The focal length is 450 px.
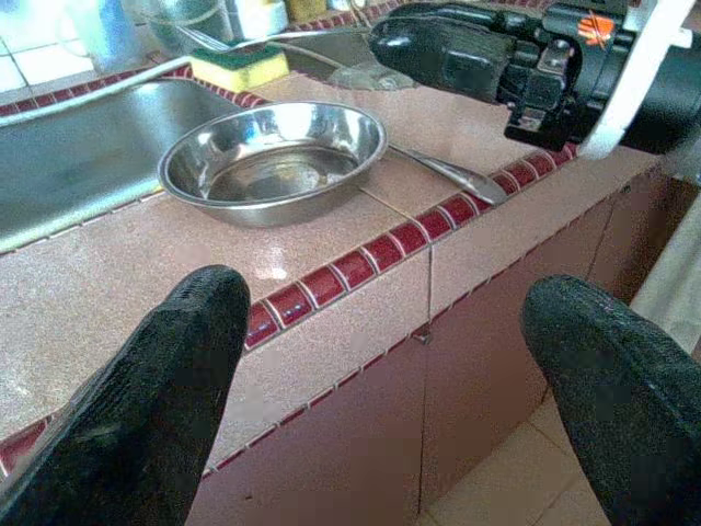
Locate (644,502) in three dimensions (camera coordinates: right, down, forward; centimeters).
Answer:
(4.1, 3.5, 6.3)

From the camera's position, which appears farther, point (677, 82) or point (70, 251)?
point (70, 251)

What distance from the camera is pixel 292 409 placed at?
0.813ft

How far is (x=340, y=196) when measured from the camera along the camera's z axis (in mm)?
260

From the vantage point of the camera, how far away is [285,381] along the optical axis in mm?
228

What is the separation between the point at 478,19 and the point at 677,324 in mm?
782

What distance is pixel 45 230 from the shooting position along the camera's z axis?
0.54m

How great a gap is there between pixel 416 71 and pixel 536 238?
0.603 feet

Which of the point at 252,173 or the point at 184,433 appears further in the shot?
the point at 252,173

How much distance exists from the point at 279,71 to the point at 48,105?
27.2 centimetres

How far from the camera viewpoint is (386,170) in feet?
1.00

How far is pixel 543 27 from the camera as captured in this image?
170 mm

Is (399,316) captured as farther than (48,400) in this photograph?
Yes

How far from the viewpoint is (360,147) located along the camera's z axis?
0.31 metres

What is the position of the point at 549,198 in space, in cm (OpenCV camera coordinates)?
(13.5, -4.2, 31.0)

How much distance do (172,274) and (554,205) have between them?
26.1 cm

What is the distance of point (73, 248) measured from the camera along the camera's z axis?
10.48 inches
